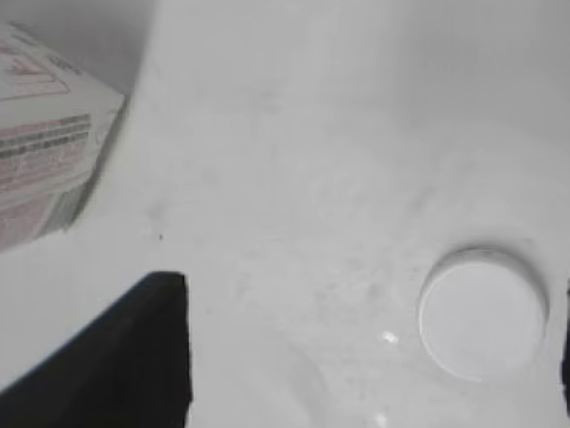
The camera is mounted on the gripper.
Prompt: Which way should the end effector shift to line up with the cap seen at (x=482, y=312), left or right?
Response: right

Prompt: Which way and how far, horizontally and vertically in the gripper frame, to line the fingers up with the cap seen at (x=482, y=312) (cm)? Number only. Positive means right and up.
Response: 3.4, -6.6

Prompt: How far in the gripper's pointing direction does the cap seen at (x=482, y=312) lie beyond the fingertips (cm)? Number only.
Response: 9.5

